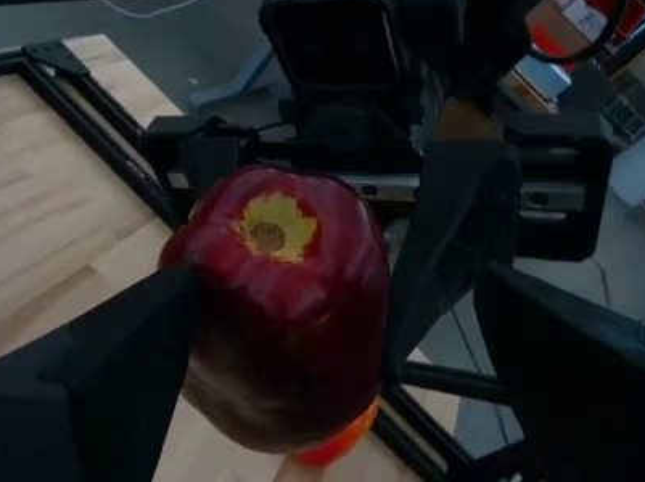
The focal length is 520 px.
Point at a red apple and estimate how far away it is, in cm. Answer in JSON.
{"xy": [282, 246], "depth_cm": 11.3}
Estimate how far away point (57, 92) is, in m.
0.640
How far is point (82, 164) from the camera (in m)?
0.609
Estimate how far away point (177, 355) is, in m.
0.093
